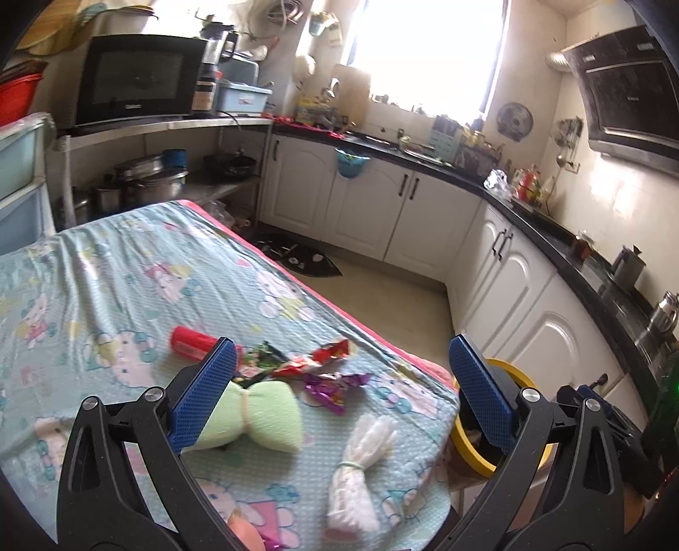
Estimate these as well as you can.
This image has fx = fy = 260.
Please determine whether the spot at (154, 170) is closer to the camera than the green bow-shaped cloth @ (263, 418). Reply YES or NO.
NO

What's the distance from my viewpoint to the red tube @ (191, 341)?
approximately 26.0 cm

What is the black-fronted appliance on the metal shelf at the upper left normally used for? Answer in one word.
Heating

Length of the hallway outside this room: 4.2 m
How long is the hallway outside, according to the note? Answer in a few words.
4.2 m

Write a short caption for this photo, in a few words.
Gripper over a cluttered kitchen table

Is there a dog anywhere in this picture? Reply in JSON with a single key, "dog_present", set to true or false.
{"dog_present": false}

